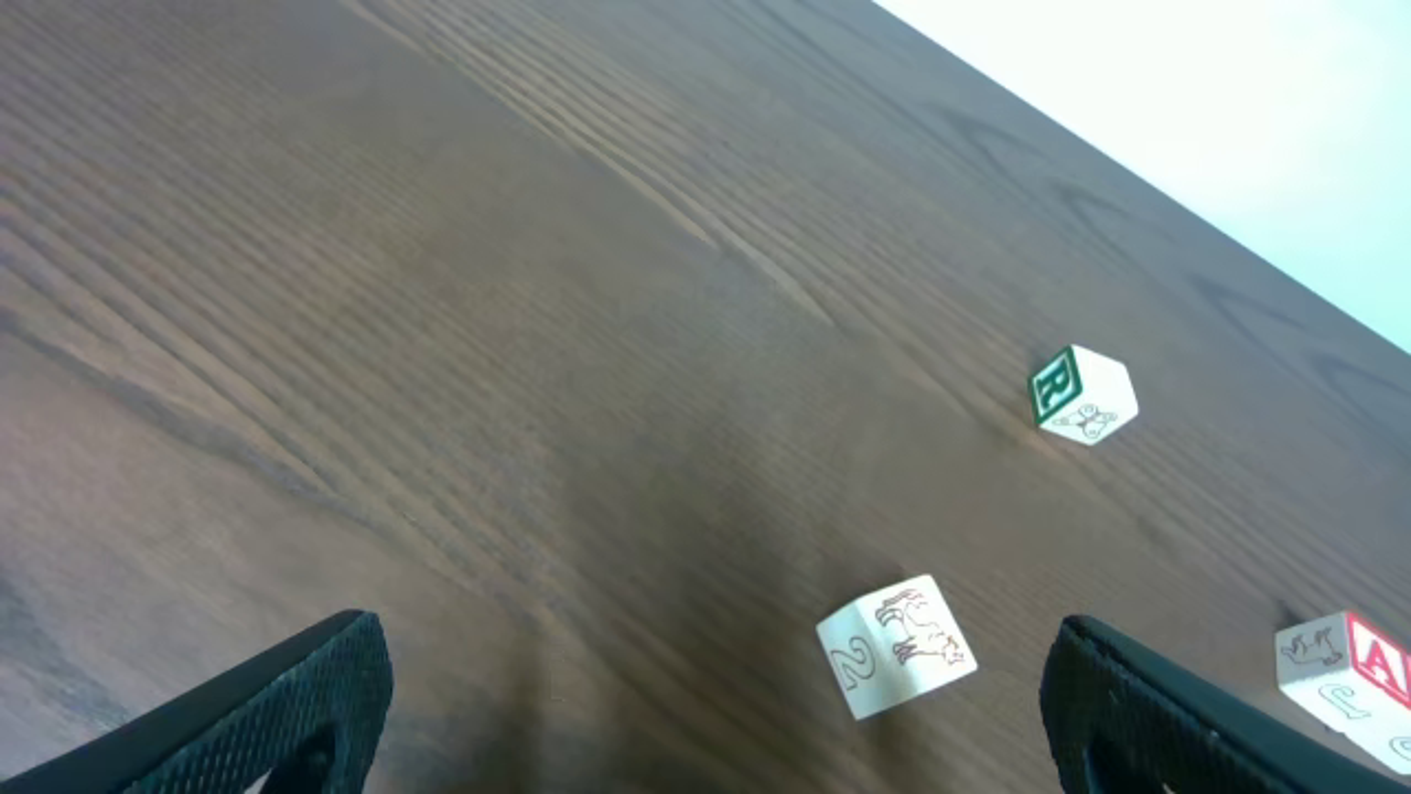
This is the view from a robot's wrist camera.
[request] Estimate the block at column 898, row 653's real width, not how big it looks in the image. (Unit: millimetres)
[reply] 40 millimetres.
[request] Depth to the white cube at column 1345, row 669, please. (Unit: millimetres)
[reply] 270 millimetres.
[request] dist the white cube at column 1345, row 669 to the block at column 898, row 653? (Unit: millimetres)
[reply] 201 millimetres.
[request] Need depth of the block at column 898, row 653 from the camera. (Unit: millimetres)
[reply] 205 millimetres.
